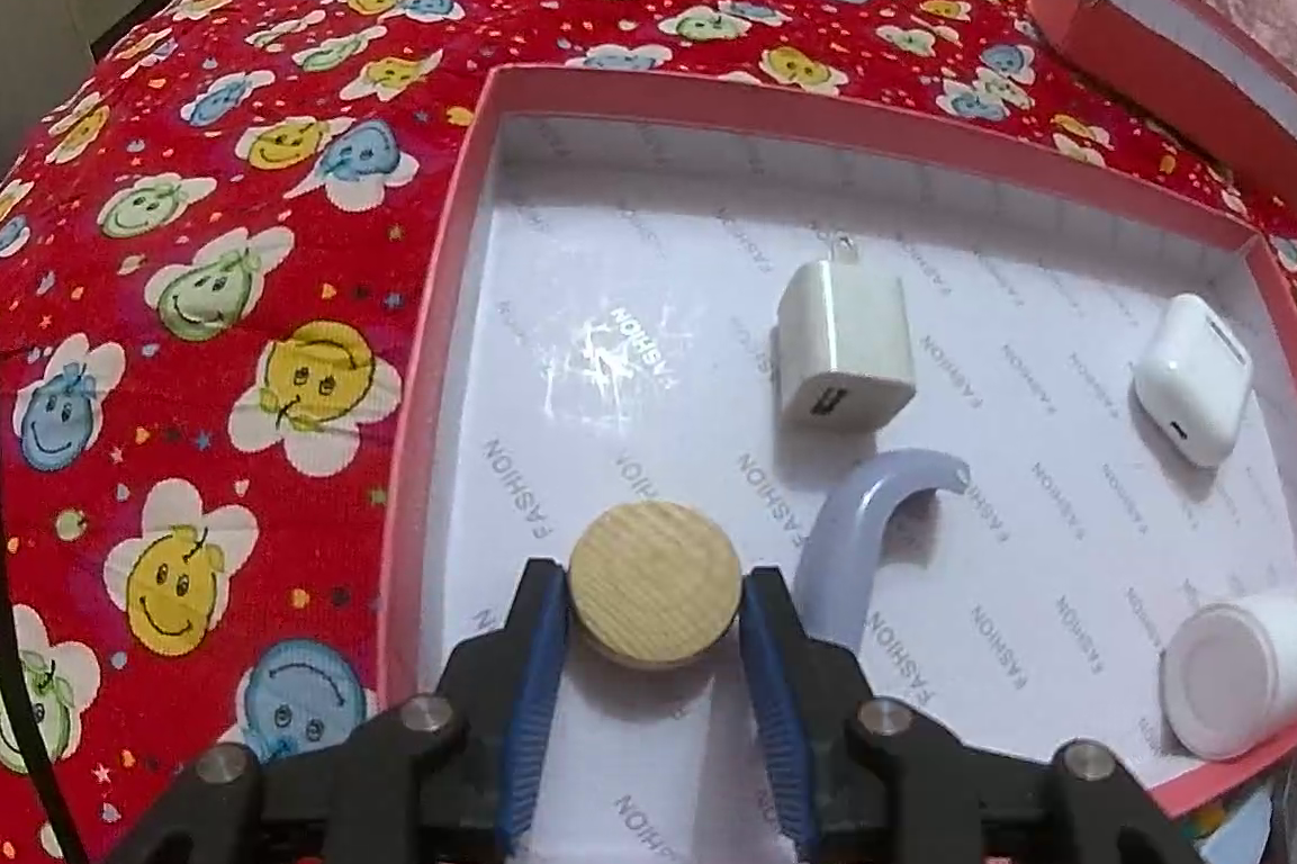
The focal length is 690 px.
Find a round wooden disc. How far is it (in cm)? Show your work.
Position in the image: (652, 570)
Endpoints: (654, 501), (654, 668)
Span in pixels = 668 - 501 = 167 px
Real span ≈ 3.0 cm
Depth = focal length × real span / span in pixels = 690 × 3.0 / 167 = 12.4 cm
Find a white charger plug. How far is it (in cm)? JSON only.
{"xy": [840, 322], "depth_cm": 13.5}
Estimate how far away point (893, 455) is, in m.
0.133
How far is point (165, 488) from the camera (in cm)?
12.6
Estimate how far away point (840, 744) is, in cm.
7.2
